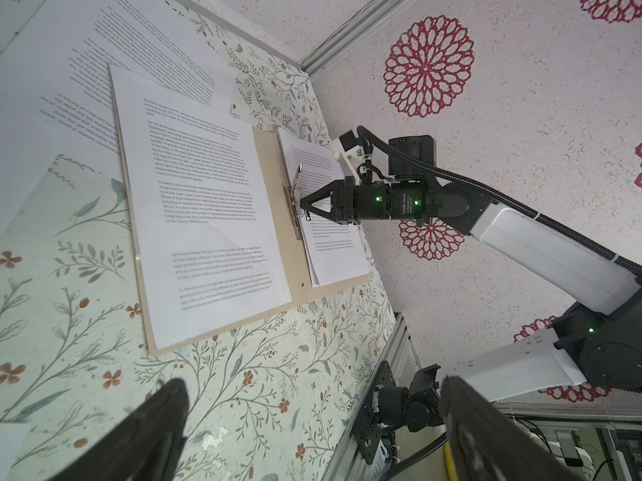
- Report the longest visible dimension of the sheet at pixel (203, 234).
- 30.0 cm.
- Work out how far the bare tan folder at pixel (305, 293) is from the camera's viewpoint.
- 47.1 cm.
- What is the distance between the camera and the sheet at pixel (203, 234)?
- 33.9 cm.
